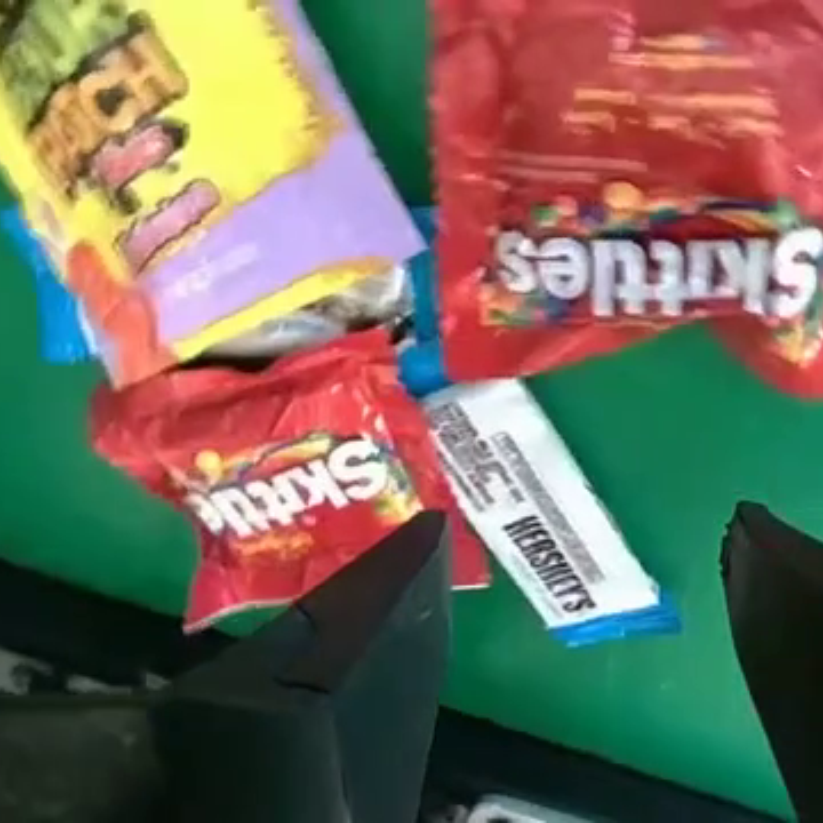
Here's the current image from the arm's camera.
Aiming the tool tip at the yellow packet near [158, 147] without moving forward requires 3 inches left and 2 inches up.
